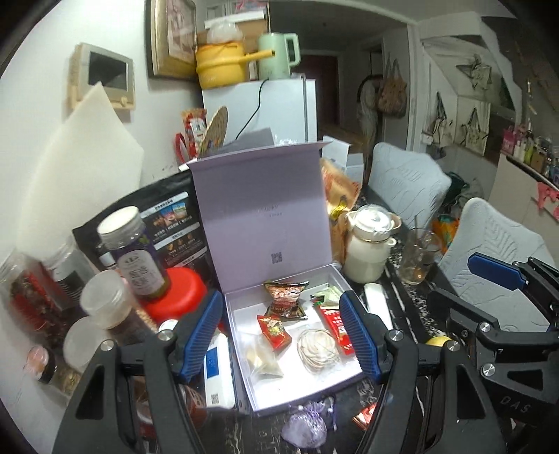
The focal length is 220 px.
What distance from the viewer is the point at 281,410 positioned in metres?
0.24

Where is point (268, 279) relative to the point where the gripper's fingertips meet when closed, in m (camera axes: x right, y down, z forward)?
(-0.017, 0.045, 0.262)

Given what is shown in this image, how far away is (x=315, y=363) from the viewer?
0.29 metres

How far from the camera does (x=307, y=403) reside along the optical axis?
0.748ft

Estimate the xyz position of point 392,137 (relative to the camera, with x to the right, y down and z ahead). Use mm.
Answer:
(1238, -1073, 1901)

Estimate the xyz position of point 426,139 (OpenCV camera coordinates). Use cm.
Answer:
(134.0, -87.8, 145.9)

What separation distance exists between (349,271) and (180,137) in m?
0.75

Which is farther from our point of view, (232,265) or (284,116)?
(284,116)

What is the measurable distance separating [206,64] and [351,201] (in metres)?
0.83

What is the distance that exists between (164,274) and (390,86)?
2.40 metres

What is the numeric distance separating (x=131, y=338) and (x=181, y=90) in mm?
942

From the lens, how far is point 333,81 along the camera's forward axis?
2.90 metres

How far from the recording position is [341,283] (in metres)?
0.40

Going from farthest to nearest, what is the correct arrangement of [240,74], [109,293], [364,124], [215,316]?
[364,124] → [240,74] → [109,293] → [215,316]

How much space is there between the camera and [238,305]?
39.8cm

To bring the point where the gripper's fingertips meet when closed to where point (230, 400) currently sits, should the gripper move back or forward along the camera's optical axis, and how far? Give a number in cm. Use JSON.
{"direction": "forward", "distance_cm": 6.8}

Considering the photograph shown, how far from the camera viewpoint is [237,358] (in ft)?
0.97

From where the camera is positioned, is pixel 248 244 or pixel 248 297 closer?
pixel 248 244

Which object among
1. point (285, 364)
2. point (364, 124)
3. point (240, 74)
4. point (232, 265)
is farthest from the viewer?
point (364, 124)

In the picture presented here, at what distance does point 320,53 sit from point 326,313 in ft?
12.96

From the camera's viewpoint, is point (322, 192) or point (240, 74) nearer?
point (322, 192)

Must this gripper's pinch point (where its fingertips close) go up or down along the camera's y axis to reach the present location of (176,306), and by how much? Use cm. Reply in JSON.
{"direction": "down", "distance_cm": 5.6}

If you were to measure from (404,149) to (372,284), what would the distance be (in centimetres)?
189.1

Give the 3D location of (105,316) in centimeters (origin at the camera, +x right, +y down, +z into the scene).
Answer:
(-16.6, 7.7, 14.5)

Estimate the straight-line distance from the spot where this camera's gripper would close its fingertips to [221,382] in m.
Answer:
0.18

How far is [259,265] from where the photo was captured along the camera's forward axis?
38.1cm

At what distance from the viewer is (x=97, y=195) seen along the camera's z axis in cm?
28.7
